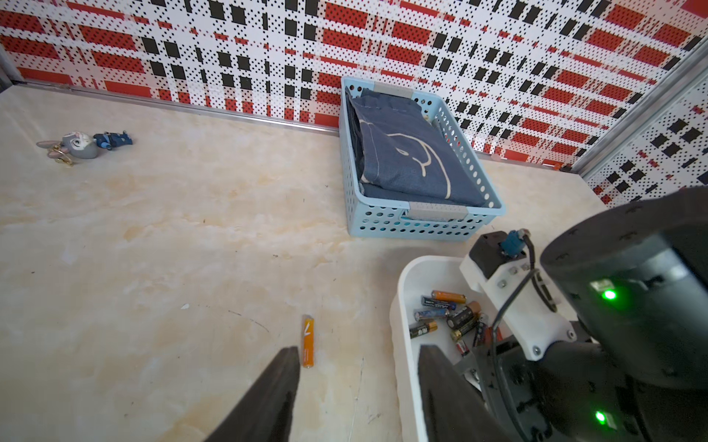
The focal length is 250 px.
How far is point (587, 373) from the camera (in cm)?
15.0
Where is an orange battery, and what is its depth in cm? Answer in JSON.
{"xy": [308, 326], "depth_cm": 26.0}
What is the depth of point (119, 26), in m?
0.38
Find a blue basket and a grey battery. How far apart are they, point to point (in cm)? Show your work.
Blue basket: at (377, 217), depth ~ 31.8 cm
Grey battery: at (431, 302), depth ~ 31.0 cm
Difference across the image ~ 12.0 cm
Depth difference = 31.8 - 31.0 = 0.8 cm
Total distance = sqrt(difference across the image**2 + depth difference**2) = sqrt(12.0**2 + 0.8**2) = 12.0 cm
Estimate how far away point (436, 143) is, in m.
0.39
